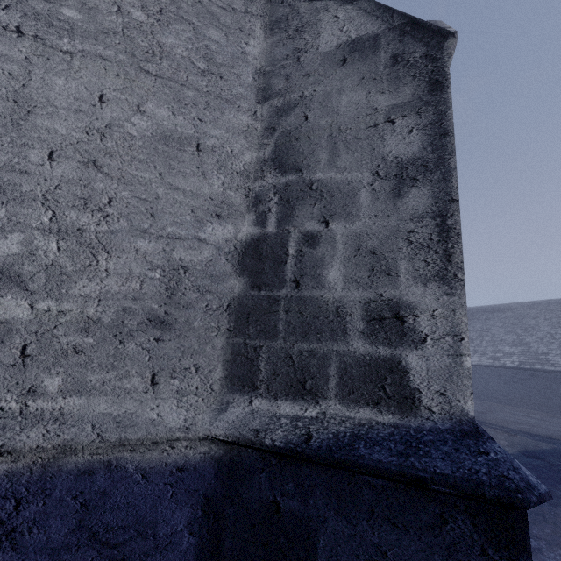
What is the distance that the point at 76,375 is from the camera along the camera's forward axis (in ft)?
5.03

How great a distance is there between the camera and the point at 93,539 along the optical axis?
131 cm

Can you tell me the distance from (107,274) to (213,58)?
1913mm

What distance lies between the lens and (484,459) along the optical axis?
122 centimetres

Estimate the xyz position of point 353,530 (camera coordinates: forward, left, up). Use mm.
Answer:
(1314, -343, -1173)

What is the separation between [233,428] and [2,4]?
2.92m

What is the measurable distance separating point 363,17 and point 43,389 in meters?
3.25

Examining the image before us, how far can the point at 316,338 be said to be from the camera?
171 cm

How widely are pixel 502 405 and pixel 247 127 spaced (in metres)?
27.7

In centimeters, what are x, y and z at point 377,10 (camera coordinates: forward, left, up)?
(210, -73, 202)

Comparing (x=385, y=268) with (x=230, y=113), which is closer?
(x=385, y=268)

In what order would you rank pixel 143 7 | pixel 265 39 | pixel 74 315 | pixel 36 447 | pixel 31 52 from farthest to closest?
pixel 265 39 > pixel 143 7 > pixel 31 52 > pixel 74 315 > pixel 36 447

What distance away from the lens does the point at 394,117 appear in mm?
1887

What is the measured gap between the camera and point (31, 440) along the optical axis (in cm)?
134

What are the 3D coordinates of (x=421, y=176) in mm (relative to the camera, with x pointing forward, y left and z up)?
(1725, -865, 639)

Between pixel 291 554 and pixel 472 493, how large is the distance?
908mm

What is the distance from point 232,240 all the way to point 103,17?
5.87 feet

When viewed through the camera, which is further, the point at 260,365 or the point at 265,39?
the point at 265,39

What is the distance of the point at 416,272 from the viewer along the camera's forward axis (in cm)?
160

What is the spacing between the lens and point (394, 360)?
1.53 meters

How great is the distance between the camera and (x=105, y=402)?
1.56 meters

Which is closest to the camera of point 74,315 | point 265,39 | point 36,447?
point 36,447

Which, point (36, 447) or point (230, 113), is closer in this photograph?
point (36, 447)
